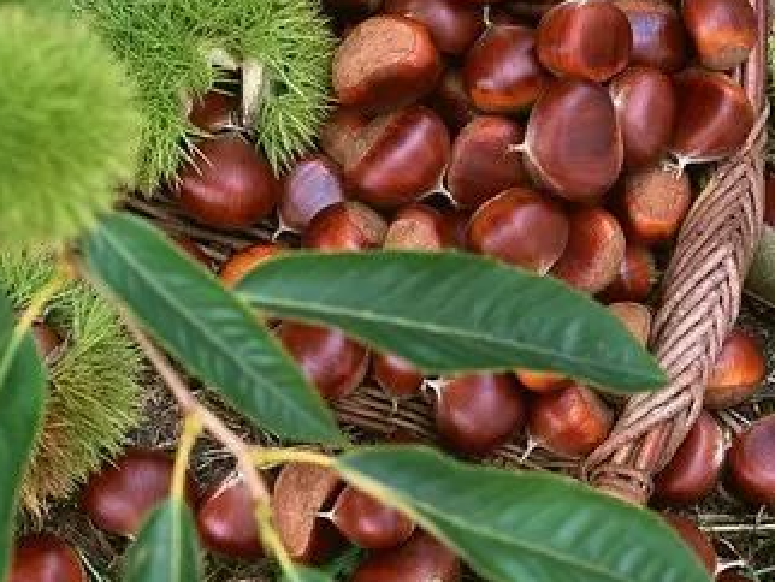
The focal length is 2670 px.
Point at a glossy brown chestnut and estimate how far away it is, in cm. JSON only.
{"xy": [574, 140], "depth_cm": 69.7}
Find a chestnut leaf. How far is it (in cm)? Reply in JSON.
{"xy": [453, 313], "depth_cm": 52.3}
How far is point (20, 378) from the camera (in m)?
0.51
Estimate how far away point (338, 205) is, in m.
0.72
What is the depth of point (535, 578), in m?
0.51
